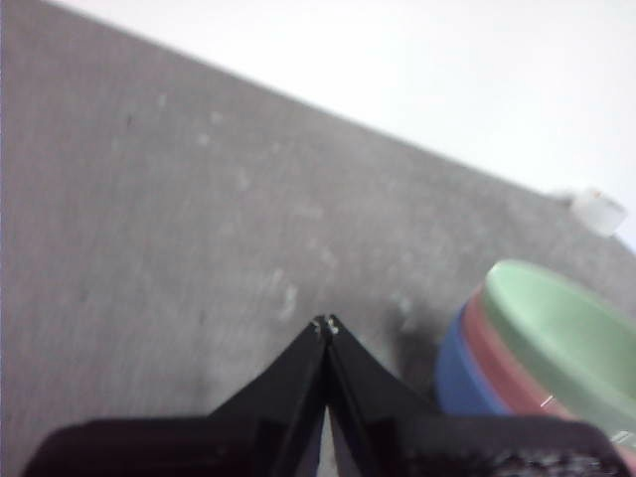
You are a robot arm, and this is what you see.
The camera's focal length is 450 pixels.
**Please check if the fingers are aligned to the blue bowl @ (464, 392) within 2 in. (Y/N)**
N

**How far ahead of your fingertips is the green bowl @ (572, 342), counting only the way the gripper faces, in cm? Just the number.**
19.8

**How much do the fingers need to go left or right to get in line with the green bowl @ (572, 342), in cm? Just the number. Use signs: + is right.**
19.9

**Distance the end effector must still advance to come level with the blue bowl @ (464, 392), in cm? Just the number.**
11.1

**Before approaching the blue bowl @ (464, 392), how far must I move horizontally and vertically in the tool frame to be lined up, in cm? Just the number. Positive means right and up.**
8.5, -11.2

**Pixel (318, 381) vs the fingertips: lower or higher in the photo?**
lower

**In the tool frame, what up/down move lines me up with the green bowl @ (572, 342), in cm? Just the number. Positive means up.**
-13.4

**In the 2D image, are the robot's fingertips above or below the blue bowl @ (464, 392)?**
above

